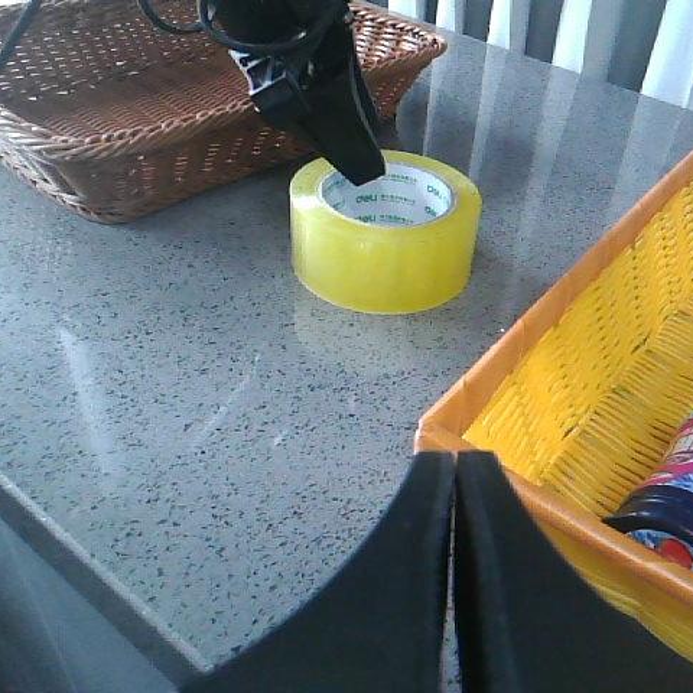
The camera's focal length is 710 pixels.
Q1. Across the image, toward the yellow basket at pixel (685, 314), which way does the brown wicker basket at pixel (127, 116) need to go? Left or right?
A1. Right

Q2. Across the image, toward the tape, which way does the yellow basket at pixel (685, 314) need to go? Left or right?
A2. Left

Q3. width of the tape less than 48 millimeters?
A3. No

